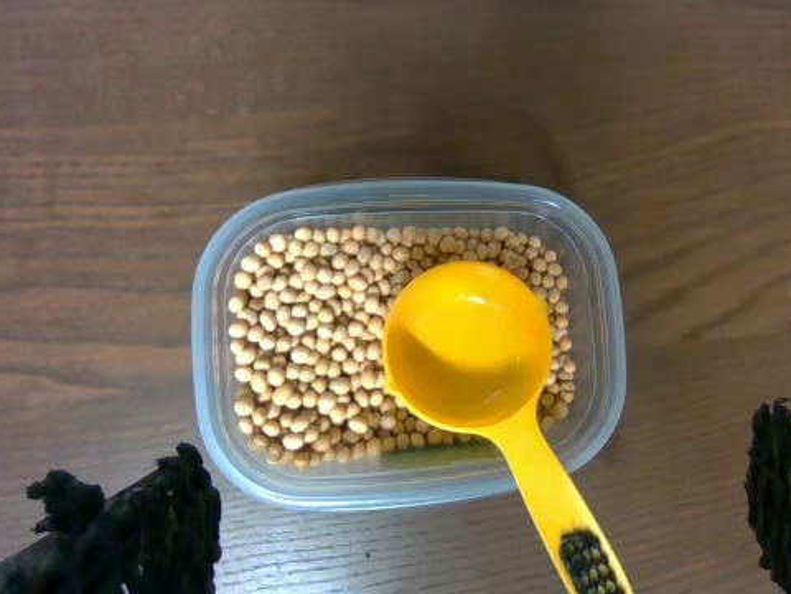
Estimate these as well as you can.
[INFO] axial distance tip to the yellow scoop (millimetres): 115
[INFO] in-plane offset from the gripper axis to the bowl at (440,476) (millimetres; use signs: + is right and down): -9, 77
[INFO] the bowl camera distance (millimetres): 205
